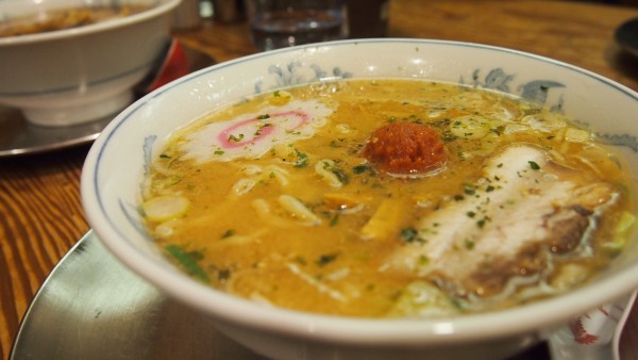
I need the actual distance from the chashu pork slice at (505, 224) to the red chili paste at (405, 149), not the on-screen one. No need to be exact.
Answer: About 5 cm, straight-line.
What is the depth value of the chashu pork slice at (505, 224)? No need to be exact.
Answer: The chashu pork slice at (505, 224) sits about 27 cm away.
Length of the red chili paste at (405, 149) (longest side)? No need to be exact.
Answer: I make the red chili paste at (405, 149) about 3 cm.
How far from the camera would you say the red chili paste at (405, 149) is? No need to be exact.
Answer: Looks like 30 cm.
